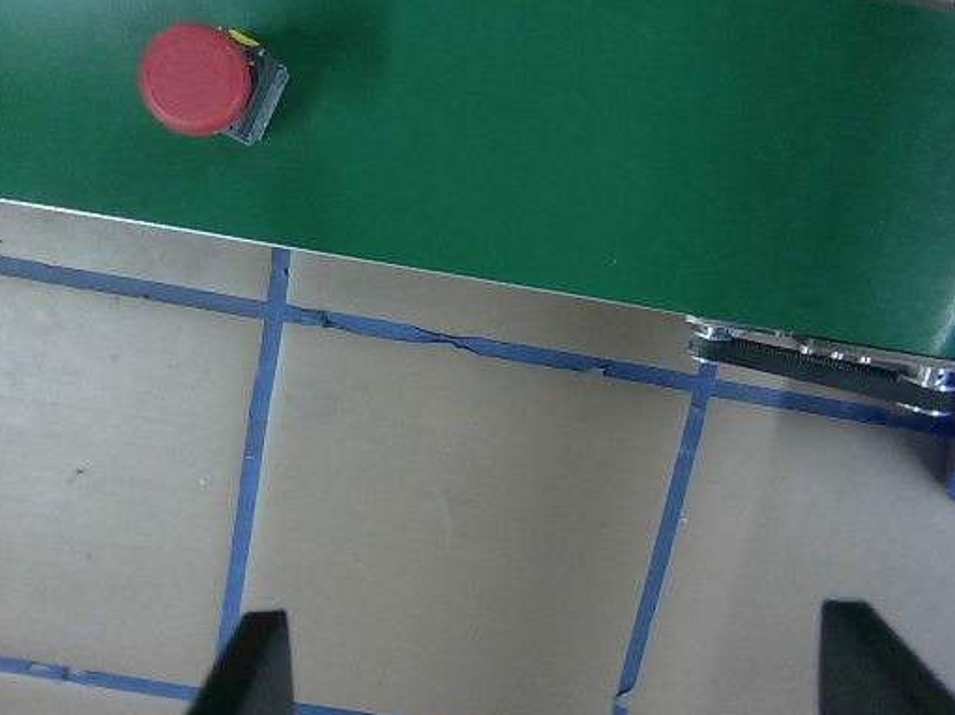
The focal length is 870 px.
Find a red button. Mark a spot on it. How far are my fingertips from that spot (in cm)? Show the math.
Where the fingertips would meet: at (549, 624), depth: about 16.0 cm
Red button: at (195, 85), depth: about 32.8 cm
Ahead = object depth - fingertip depth = 32.8 - 16.0 = 16.8 cm
Right of the fingertips: about -12.1 cm
Down from the fingertips: about -14.3 cm
Distance = sqrt(ahead^2 + right^2 + down^2) = sqrt(16.8^2 + (-12.1)^2 + (-14.3)^2) = 25.2 cm
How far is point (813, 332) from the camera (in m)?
0.400
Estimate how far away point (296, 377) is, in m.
0.476
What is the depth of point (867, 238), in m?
0.393
